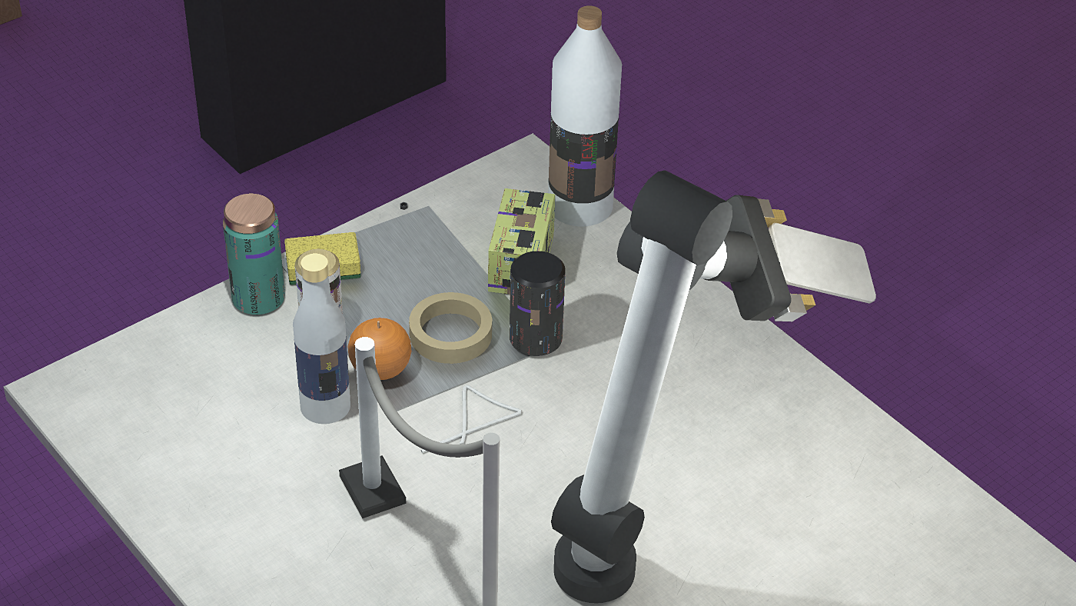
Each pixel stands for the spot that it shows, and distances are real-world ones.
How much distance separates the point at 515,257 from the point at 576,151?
0.559 ft

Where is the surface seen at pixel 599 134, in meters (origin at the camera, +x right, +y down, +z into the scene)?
(0.079, -0.215, 2.441)

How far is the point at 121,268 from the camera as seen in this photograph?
3726mm

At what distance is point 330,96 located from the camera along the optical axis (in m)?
3.985

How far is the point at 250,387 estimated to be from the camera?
2310 mm

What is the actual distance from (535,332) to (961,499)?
54.2cm

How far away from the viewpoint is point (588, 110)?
7.903 ft

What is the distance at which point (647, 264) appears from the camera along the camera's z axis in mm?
1884

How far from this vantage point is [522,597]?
2.086 meters

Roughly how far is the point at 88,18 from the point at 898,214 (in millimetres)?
1872

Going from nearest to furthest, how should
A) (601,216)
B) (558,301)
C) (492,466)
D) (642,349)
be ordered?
1. (492,466)
2. (642,349)
3. (558,301)
4. (601,216)

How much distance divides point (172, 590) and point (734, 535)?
62.7cm

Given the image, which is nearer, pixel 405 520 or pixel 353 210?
pixel 405 520

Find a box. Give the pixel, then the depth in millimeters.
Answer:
[519, 233], 2415 millimeters

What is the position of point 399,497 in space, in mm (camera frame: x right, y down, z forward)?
(-158, 220, 2168)

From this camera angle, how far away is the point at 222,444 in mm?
2241

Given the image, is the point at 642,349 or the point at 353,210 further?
the point at 353,210

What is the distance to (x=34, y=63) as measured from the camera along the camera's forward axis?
13.810 ft

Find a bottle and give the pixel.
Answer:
(320, 347)
